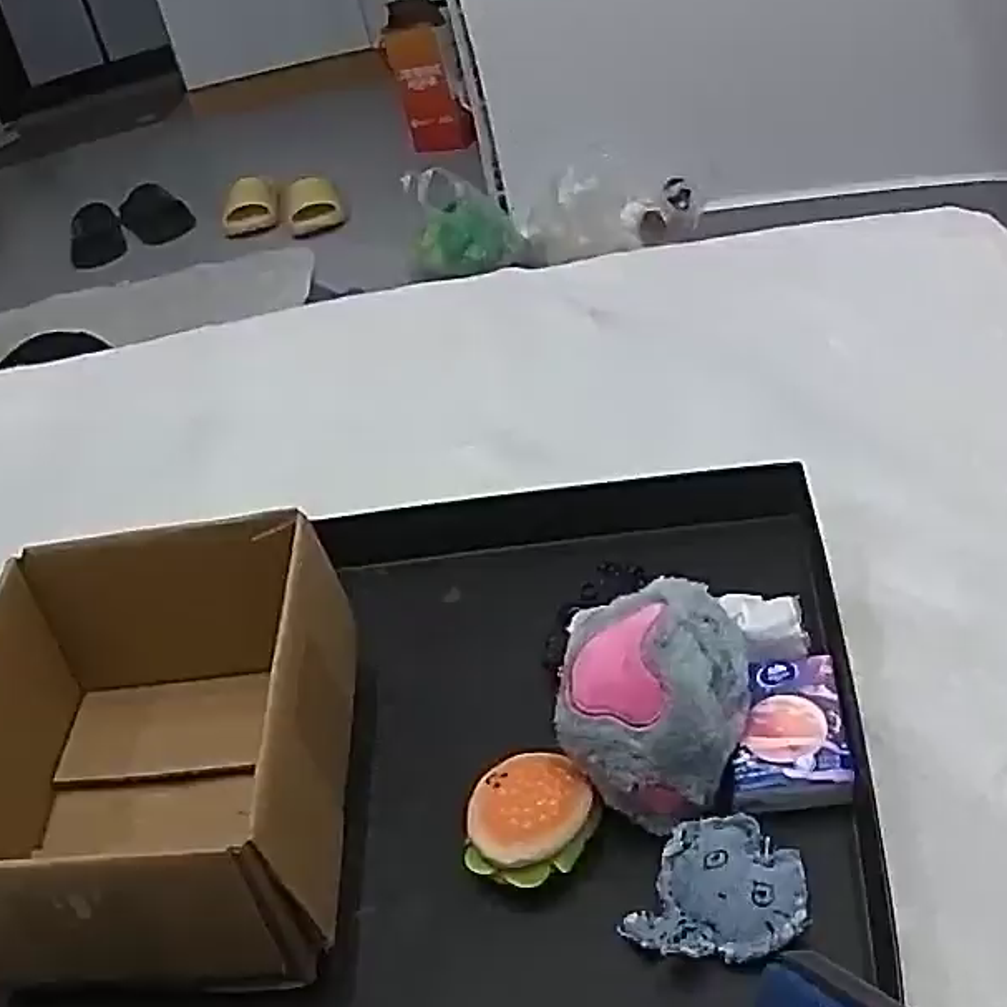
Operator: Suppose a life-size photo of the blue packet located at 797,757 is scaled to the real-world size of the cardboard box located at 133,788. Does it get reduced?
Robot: no
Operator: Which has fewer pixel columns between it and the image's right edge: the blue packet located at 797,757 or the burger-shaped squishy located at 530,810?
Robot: the blue packet
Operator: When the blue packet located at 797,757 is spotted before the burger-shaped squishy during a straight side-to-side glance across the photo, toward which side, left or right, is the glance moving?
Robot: left
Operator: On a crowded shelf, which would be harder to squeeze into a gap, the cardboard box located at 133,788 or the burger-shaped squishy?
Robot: the cardboard box
